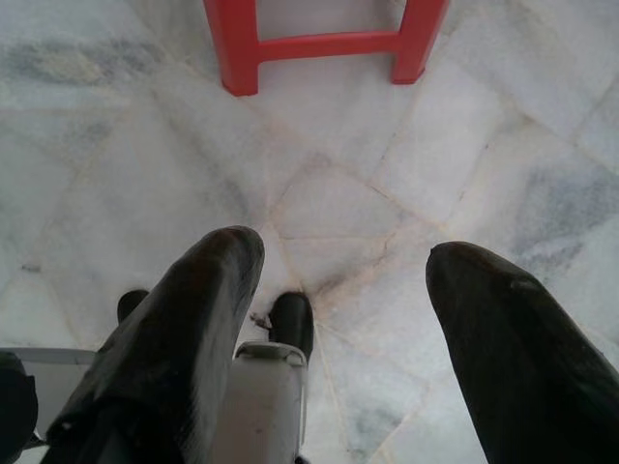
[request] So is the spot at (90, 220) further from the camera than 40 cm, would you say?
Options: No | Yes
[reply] Yes
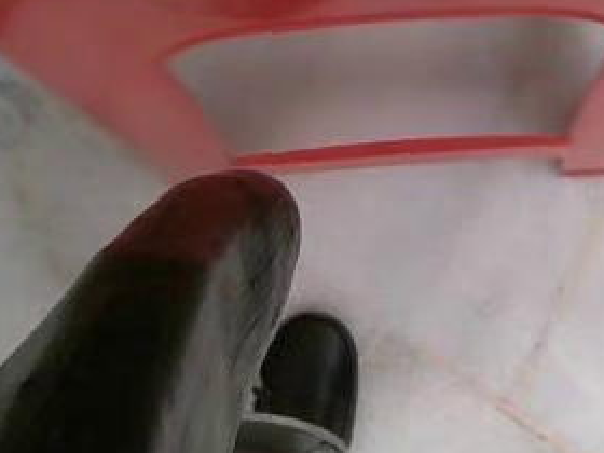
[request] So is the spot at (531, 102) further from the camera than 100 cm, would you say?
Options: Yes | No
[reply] No
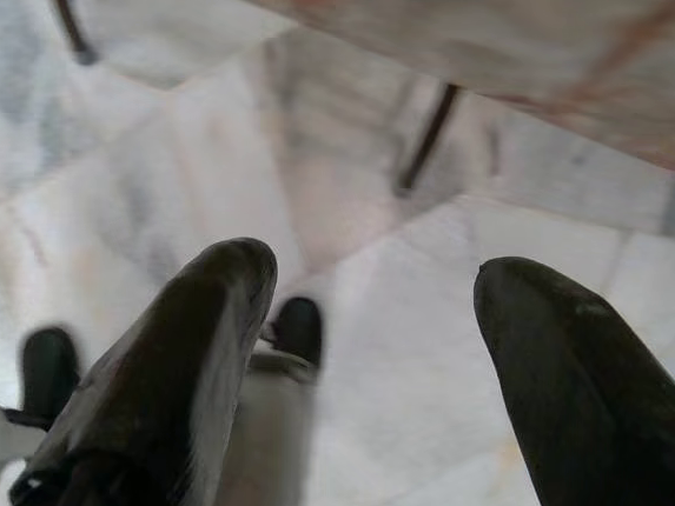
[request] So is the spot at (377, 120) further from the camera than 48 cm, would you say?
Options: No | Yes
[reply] Yes
